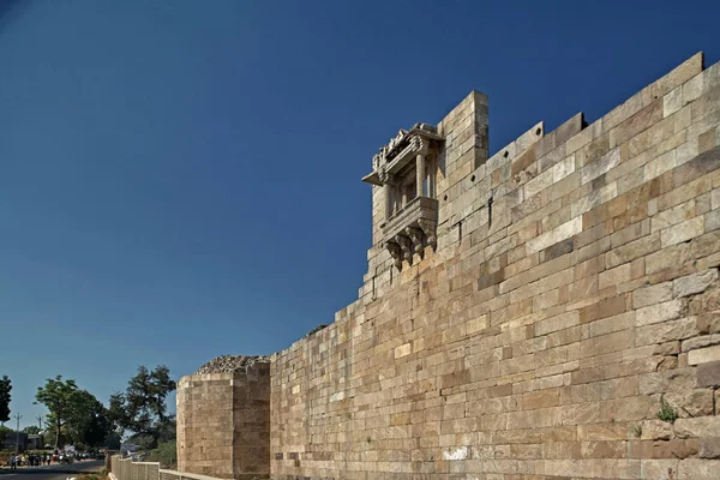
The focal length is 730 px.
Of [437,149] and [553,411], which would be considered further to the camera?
[437,149]

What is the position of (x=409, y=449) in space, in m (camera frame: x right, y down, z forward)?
(0.82, 3.44, 11.96)

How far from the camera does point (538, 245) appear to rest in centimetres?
914

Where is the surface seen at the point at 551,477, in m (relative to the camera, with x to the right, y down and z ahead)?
(2.22, 2.75, 8.45)

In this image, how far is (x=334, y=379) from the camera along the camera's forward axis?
15.7m

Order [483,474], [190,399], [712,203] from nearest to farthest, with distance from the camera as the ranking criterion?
[712,203] < [483,474] < [190,399]

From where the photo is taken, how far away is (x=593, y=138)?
8.43 m

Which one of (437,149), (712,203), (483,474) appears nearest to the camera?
(712,203)

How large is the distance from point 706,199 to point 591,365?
2.23m

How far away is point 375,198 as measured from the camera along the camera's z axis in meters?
14.6

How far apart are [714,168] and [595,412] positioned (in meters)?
2.85

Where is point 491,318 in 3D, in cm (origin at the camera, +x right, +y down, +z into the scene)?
(179, 107, 993)

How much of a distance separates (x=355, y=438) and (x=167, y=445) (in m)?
24.8

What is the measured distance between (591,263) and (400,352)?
5.14 meters

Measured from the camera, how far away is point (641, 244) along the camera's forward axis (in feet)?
24.6

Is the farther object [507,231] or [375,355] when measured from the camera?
[375,355]

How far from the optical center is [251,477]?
2067 centimetres

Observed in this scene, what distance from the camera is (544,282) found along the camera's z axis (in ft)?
29.3

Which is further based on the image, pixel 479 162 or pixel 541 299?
pixel 479 162

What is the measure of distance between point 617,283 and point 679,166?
4.54ft

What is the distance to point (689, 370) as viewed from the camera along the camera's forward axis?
6.74 meters

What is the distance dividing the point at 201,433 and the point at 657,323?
1758 cm

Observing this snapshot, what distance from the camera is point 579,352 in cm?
820
